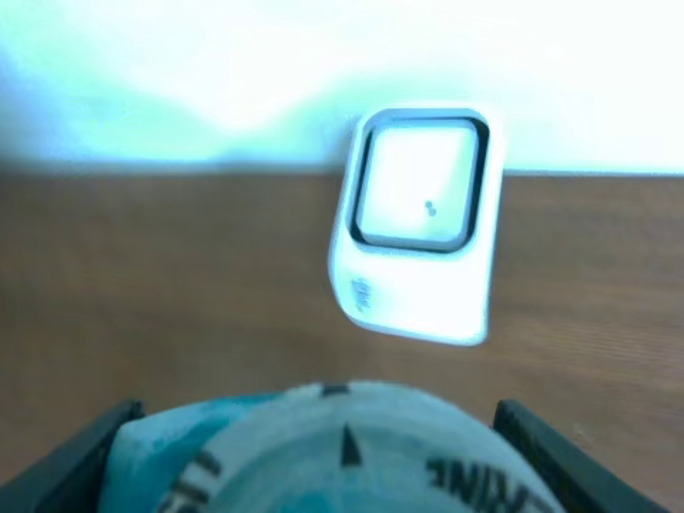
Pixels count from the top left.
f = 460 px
How broad is the white barcode scanner (cm)?
9 cm.

Need the white barcode scanner's length. (in cm)
14 cm.

